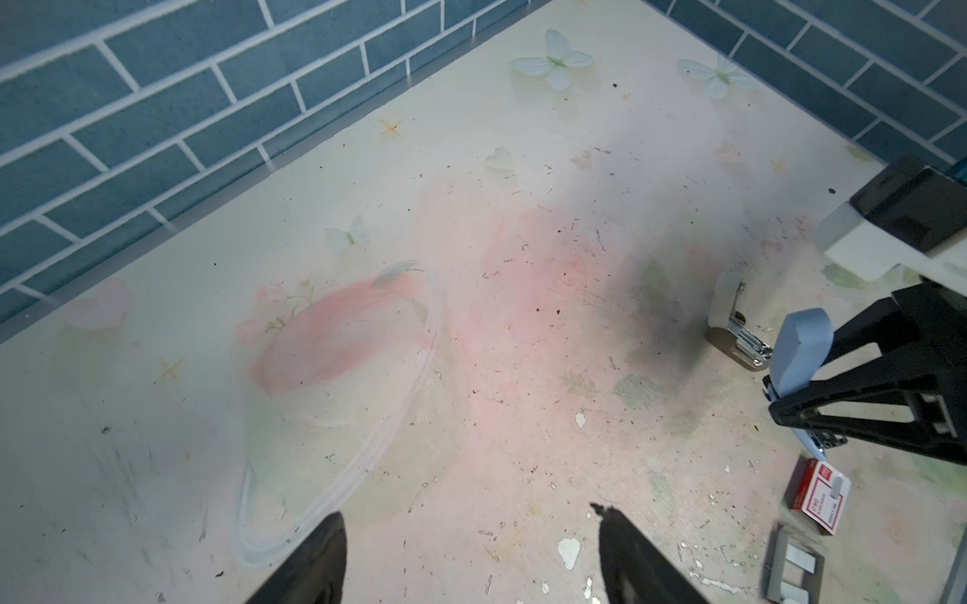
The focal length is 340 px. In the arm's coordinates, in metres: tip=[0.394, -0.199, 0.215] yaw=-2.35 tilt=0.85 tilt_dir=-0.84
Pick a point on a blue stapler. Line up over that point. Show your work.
Blue stapler: pixel (801, 355)
Where the gripper would land: (450, 492)
Error right in the picture ≈ 0.203 m
Error up in the picture ≈ 0.073 m
Picture right, in the arm's axes = (cos(yaw), sin(yaw)) = (cos(-2.35), sin(-2.35)) = (-0.703, -0.711)
Picture up, in the arm's axes = (-sin(yaw), cos(yaw)) = (0.711, -0.703)
Move = error right × picture right + error up × picture up = 0.203 × (-0.703, -0.711) + 0.073 × (0.711, -0.703) = (-0.091, -0.196) m
Target = tip + move = (0.394, -0.199) + (-0.091, -0.196) = (0.303, -0.395) m
Distance to move = √((-0.091)² + (-0.196)²) = 0.216 m
Lined up before moving (within 0.02 m)? 0.216 ≥ 0.02, so no
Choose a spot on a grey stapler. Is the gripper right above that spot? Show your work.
Grey stapler: pixel (729, 318)
Where the gripper would land: (450, 492)
Error right in the picture ≈ 0.265 m
Error up in the picture ≈ 0.141 m
Picture right, in the arm's axes = (cos(yaw), sin(yaw)) = (cos(-2.35), sin(-2.35)) = (-0.703, -0.711)
Picture up, in the arm's axes = (-sin(yaw), cos(yaw)) = (0.711, -0.703)
Move = error right × picture right + error up × picture up = 0.265 × (-0.703, -0.711) + 0.141 × (0.711, -0.703) = (-0.086, -0.288) m
Target = tip + move = (0.394, -0.199) + (-0.086, -0.288) = (0.308, -0.487) m
Distance to move = √((-0.086)² + (-0.288)²) = 0.301 m
Lined up (within 0.02 m)? 0.301 ≥ 0.02, so no
